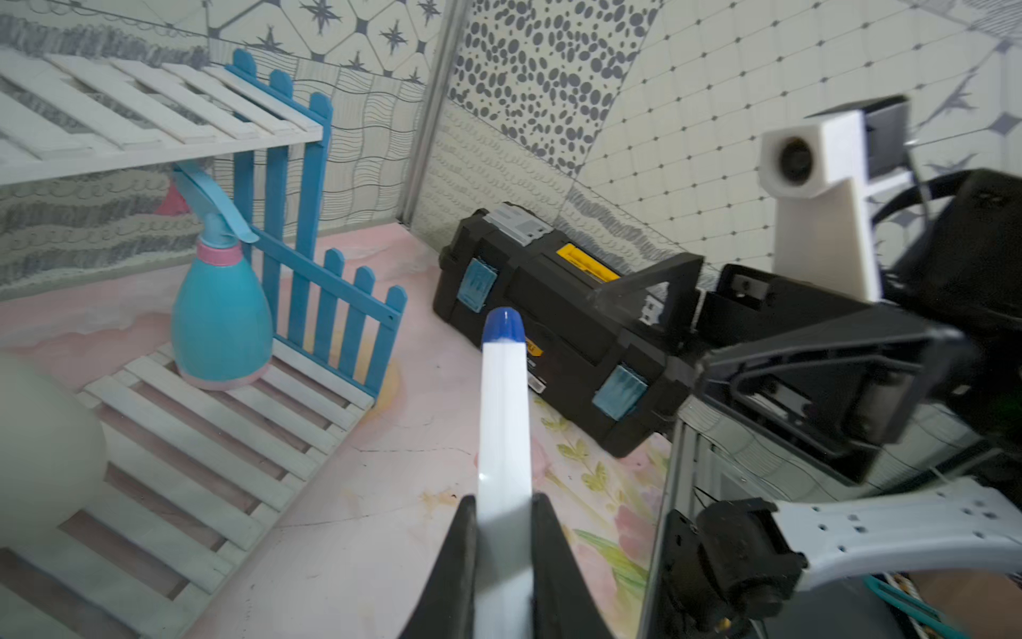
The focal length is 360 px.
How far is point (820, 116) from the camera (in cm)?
17.1
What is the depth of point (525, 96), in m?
0.655
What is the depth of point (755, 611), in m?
0.340
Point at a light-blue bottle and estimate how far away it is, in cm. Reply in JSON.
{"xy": [221, 327], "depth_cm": 33.2}
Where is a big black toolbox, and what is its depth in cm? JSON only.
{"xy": [566, 280], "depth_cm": 51.3}
